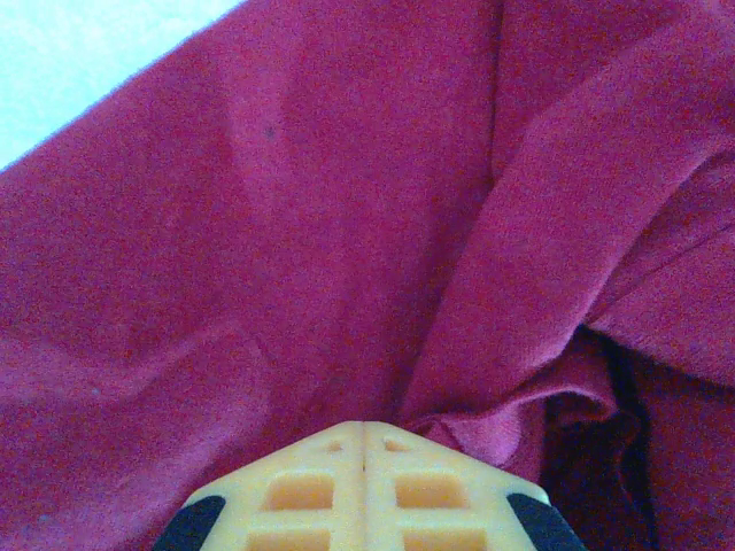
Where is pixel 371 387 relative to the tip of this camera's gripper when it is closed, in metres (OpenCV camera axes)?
(0.002, -0.009, 0.016)

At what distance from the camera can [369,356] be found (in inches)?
4.31

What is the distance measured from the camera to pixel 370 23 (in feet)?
0.37

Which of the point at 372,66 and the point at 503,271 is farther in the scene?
the point at 372,66

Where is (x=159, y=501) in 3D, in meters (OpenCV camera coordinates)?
(-0.041, 0.046, 0.091)

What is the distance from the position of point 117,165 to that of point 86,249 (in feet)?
0.06

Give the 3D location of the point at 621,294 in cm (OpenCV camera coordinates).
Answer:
(4.9, 0.3, 8.4)

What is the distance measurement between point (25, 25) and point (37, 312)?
62mm

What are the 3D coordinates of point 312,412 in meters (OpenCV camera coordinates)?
(-0.011, 0.031, 0.104)

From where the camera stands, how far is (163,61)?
0.290 feet

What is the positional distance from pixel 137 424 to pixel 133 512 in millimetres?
17

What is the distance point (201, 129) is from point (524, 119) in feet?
0.26

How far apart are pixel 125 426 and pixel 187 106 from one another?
0.07 m

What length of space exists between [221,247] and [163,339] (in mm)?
23

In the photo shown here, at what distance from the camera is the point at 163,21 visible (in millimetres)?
106

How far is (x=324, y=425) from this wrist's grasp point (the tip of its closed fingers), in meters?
0.01

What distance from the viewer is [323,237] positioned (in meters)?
0.11

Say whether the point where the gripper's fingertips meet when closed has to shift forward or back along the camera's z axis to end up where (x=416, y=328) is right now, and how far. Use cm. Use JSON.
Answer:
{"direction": "forward", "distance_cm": 2.2}

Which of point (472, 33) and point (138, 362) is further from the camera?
point (472, 33)

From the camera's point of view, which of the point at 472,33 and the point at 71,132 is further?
the point at 472,33

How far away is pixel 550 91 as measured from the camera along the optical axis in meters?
0.11

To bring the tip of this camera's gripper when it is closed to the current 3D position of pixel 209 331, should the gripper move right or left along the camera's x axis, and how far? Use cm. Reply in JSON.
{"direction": "left", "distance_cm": 3.3}

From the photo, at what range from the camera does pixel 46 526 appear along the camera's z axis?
83 mm

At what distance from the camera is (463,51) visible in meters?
0.12

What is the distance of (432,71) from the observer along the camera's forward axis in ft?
0.39
